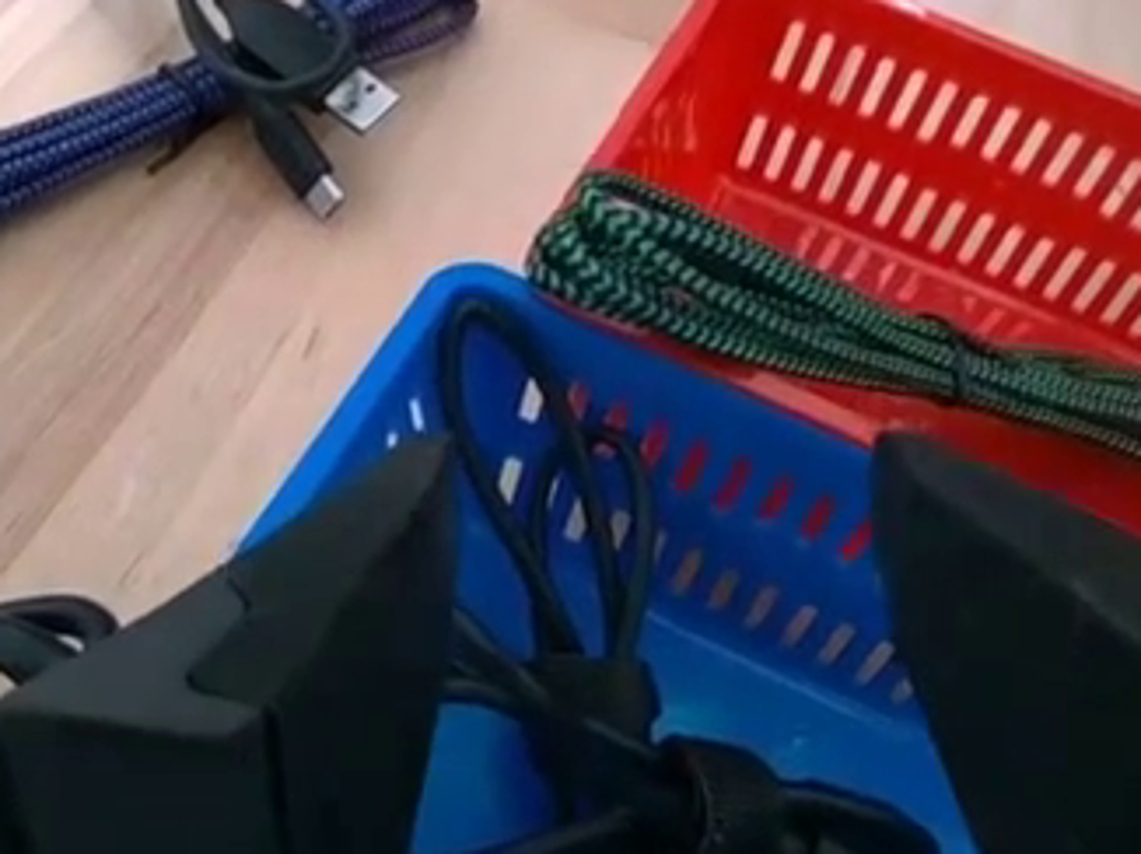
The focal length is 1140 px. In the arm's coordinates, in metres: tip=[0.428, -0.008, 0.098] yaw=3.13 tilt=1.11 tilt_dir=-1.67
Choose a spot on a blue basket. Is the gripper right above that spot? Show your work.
Blue basket: pixel (768, 659)
Spot straight below the gripper: (565, 742)
Offset right in the picture ≈ 0.042 m
Offset up in the picture ≈ 0.029 m
Picture right, in the arm's axes = (cos(yaw), sin(yaw)) = (cos(3.13), sin(3.13)) = (-1.000, 0.012)
Picture up, in the arm's axes = (-sin(yaw), cos(yaw)) = (-0.012, -1.000)
Move = offset right · picture right + offset up · picture up = 0.042 · (-1.000, 0.012) + 0.029 · (-0.012, -1.000) = (-0.042, -0.028) m
New position = tip + move = (0.428, -0.008) + (-0.042, -0.028) = (0.386, -0.036) m
Distance to move = √((-0.042)² + (-0.028)²) = 0.050 m
Lined up (within 0.02 m)? 0.050 ≥ 0.02, so no
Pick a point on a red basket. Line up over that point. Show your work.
Red basket: pixel (1027, 204)
Spot straight below the gripper: (565, 742)
Offset right in the picture ≈ 0.102 m
Offset up in the picture ≈ 0.124 m
Picture right, in the arm's axes = (cos(yaw), sin(yaw)) = (cos(3.13), sin(3.13)) = (-1.000, 0.012)
Picture up, in the arm's axes = (-sin(yaw), cos(yaw)) = (-0.012, -1.000)
Move = offset right · picture right + offset up · picture up = 0.102 · (-1.000, 0.012) + 0.124 · (-0.012, -1.000) = (-0.103, -0.123) m
New position = tip + move = (0.428, -0.008) + (-0.103, -0.123) = (0.325, -0.131) m
Distance to move = √((-0.103)² + (-0.123)²) = 0.160 m
Lined up before the move (within 0.02 m)? 0.160 ≥ 0.02, so no
